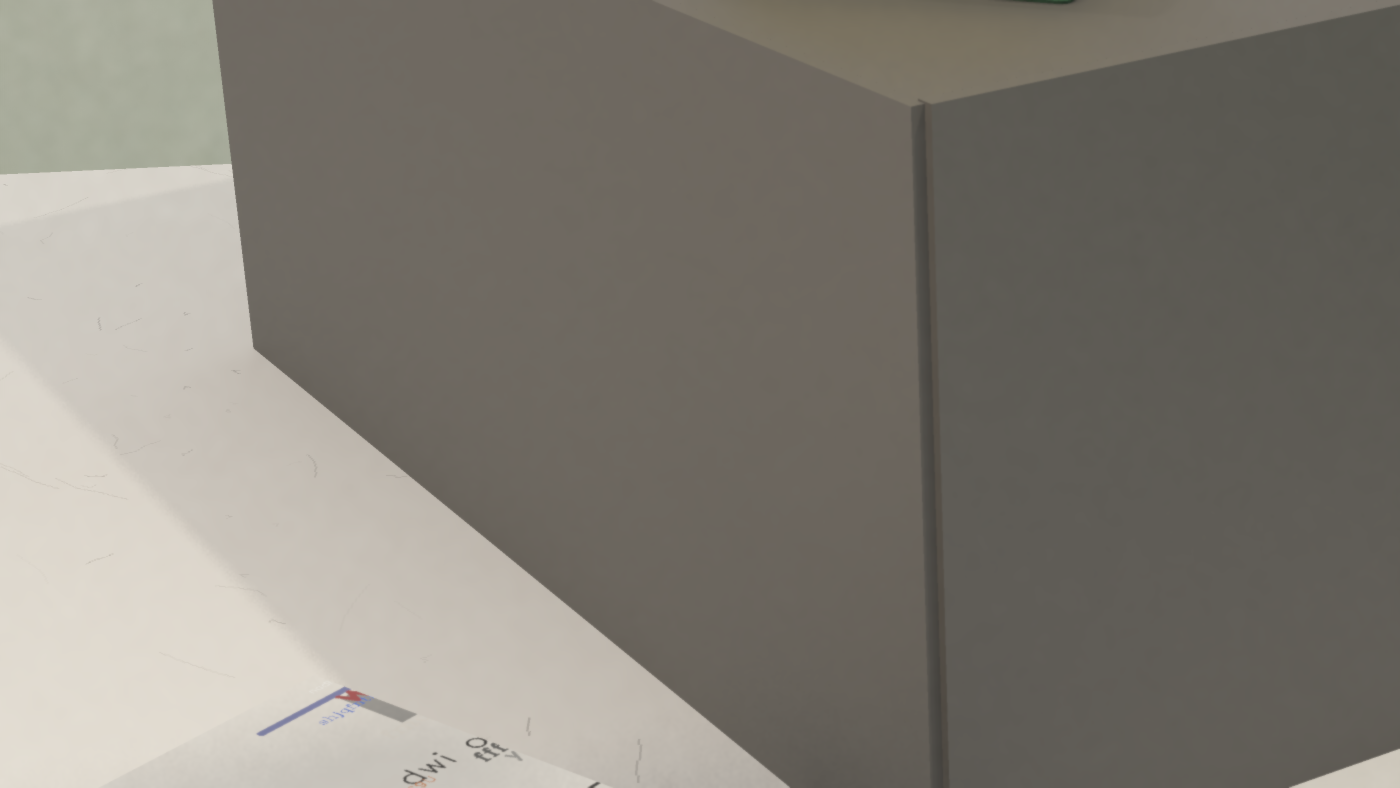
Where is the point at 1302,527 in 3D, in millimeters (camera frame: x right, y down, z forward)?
(146, 32, 712)

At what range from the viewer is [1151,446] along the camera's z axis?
680 mm

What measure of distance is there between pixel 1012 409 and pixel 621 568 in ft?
0.618

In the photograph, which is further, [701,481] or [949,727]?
[701,481]

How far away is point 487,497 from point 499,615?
2.10 inches

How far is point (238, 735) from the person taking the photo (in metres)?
0.675

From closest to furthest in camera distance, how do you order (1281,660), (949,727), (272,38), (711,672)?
(949,727)
(1281,660)
(711,672)
(272,38)

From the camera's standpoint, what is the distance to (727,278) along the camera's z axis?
71.7 centimetres

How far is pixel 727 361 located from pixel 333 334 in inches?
11.49

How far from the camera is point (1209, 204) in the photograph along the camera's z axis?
0.667m

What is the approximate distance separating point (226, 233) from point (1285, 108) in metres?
0.622

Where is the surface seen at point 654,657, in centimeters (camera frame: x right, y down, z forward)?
(-1.3, 7.2, 80.9)

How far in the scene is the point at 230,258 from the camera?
116.8 centimetres

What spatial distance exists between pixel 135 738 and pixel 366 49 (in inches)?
9.08

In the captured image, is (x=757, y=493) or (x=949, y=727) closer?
(x=949, y=727)

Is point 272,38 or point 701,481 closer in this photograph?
point 701,481

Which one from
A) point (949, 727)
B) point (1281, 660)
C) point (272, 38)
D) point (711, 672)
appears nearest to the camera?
point (949, 727)

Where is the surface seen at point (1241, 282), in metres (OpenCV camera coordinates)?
(0.125, -0.026, 0.678)

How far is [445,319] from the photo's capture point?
89.3 centimetres

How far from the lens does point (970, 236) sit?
63.7 centimetres

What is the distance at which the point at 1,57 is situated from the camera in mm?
2758

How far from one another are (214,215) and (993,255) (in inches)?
25.18

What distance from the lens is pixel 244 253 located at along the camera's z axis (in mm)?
1056
